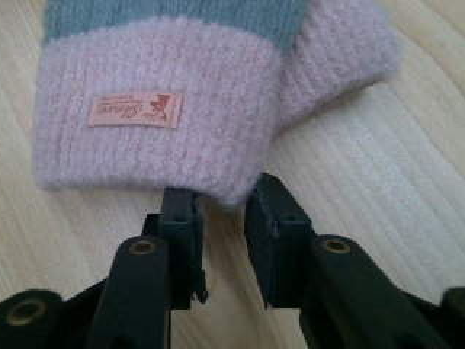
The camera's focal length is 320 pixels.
width of the small pink label @ (148, 108)? (Unit: m) A rough figure will do. Leave out the unit. 0.01
What is the depth value of the small pink label @ (148, 108)? (Unit: m) A rough figure will do. Leave out the unit. 0.10
